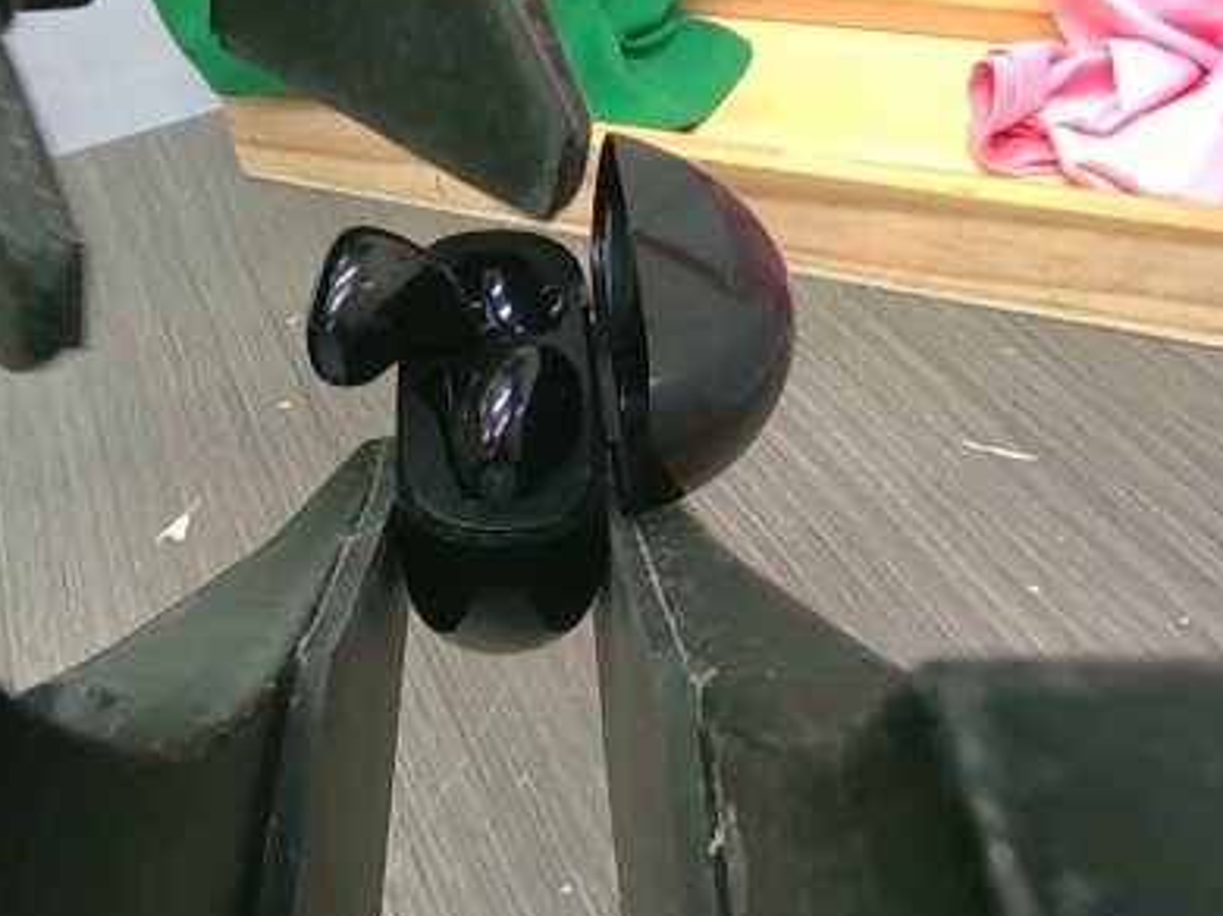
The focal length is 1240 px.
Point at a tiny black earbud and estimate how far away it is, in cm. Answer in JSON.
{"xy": [387, 296], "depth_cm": 12.0}
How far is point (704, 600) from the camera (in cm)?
9.5
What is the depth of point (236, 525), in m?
0.44
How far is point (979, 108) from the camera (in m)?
0.54
